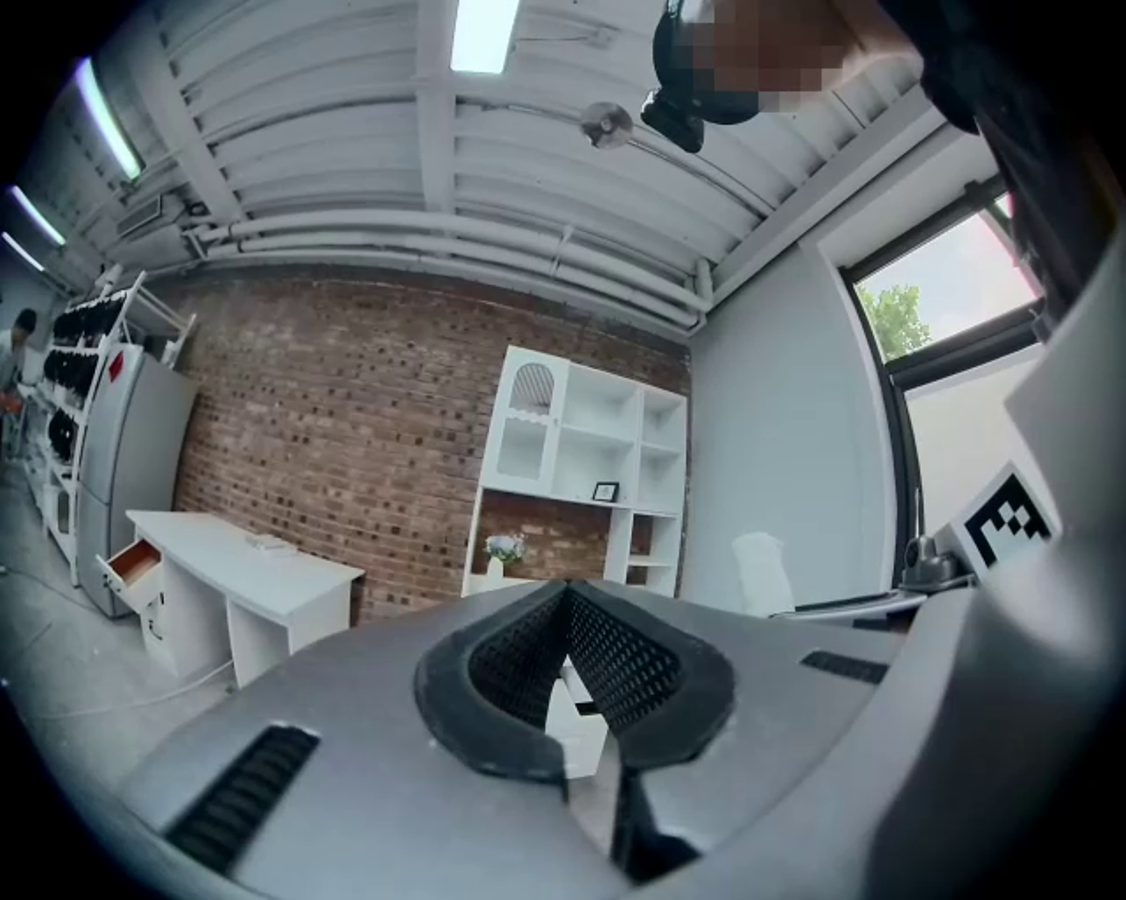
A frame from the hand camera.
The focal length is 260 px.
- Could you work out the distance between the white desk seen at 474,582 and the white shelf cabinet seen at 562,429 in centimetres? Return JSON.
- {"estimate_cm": 82.6}
